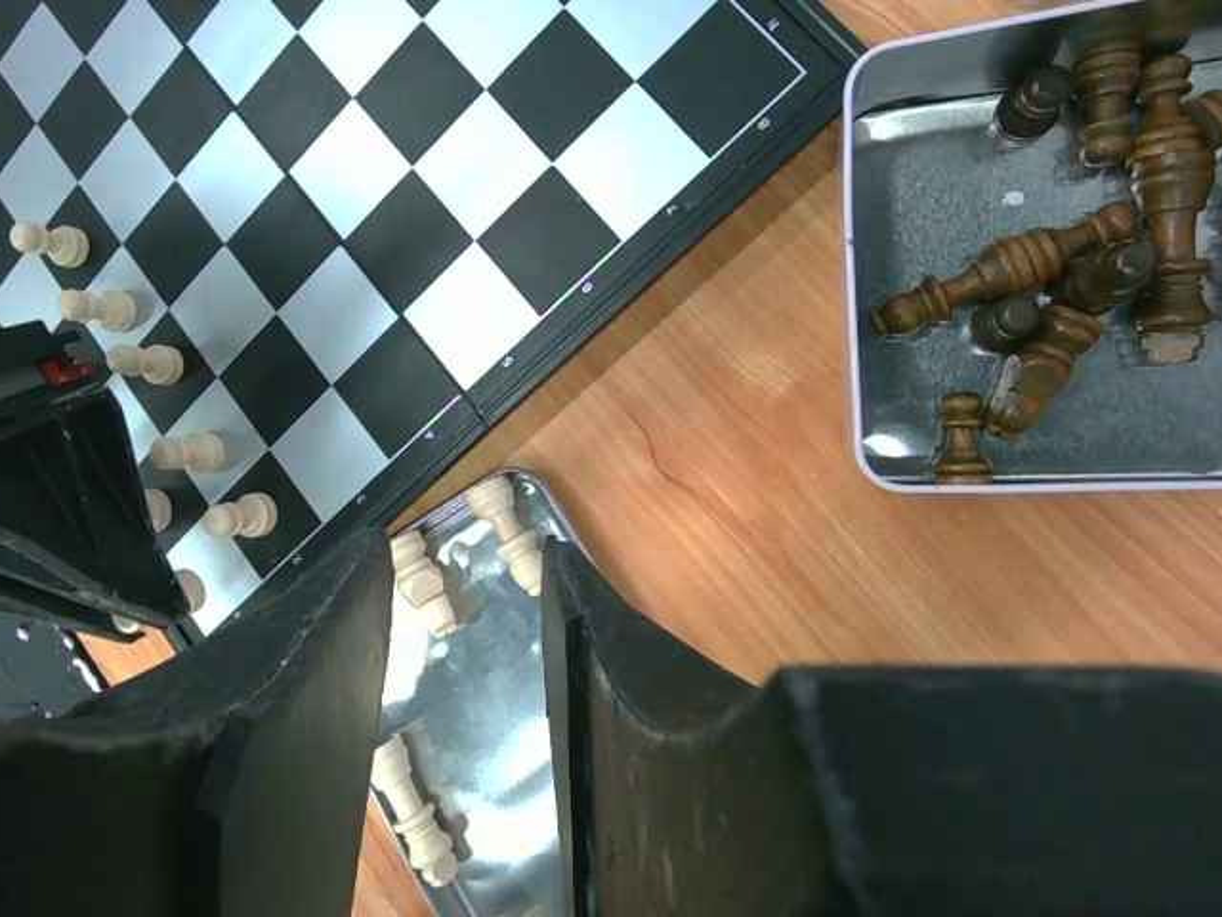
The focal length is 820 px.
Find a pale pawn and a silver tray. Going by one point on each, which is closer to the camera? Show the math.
Pale pawn: at (249, 516), depth ≈ 29.8 cm
Silver tray: at (1198, 425), depth ≈ 22.5 cm
Comparison: 22.5 < 29.8
Closer: silver tray
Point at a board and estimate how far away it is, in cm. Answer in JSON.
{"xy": [382, 186], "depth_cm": 28.6}
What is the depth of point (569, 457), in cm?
28.8
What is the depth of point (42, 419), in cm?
23.1
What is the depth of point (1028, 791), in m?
0.031
